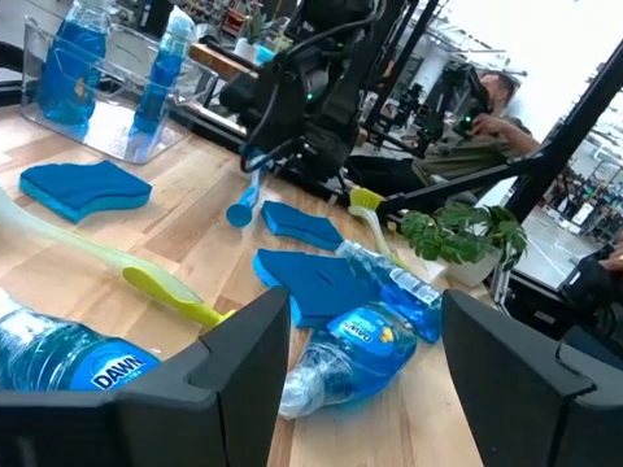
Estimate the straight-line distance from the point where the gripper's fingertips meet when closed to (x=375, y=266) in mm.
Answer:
396

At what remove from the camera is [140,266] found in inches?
13.22

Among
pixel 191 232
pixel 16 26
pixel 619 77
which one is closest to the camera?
pixel 191 232

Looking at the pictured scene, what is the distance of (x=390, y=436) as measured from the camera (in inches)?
12.87

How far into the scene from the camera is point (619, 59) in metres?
0.63

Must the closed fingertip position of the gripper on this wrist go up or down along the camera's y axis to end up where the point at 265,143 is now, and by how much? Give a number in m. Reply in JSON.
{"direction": "up", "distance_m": 0.130}

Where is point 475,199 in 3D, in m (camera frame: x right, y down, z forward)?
(0.301, -0.063, 0.755)

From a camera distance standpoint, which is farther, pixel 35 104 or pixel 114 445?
pixel 35 104

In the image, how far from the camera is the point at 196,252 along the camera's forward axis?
43.1 centimetres

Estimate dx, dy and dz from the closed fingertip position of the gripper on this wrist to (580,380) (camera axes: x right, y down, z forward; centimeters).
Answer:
(2.3, 0.2, -4.9)

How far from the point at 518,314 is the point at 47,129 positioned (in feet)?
2.75

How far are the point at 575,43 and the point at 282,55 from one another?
13.787 ft

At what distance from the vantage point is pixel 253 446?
0.238ft

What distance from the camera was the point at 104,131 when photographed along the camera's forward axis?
0.57 m

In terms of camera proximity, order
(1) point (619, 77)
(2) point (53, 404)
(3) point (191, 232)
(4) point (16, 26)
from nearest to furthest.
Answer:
(2) point (53, 404)
(3) point (191, 232)
(1) point (619, 77)
(4) point (16, 26)

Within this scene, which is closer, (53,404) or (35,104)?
(53,404)

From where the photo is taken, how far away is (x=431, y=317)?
1.466 ft

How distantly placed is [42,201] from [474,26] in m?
4.27

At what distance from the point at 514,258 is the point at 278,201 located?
38.7cm

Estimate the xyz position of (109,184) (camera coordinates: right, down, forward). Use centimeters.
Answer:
(-20.3, -4.9, 43.6)

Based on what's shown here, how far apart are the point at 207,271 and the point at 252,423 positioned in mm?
350

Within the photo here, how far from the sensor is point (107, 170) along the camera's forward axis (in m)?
0.46

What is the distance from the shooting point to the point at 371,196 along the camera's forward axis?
74.9 centimetres

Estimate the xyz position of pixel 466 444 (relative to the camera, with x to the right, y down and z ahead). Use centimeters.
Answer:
(13.6, 18.4, 35.6)

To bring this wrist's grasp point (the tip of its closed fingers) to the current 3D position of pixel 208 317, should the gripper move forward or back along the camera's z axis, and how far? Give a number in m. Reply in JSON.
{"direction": "forward", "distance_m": 0.222}

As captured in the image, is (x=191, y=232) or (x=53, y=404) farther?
(x=191, y=232)

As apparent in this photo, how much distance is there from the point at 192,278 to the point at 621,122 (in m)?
4.63
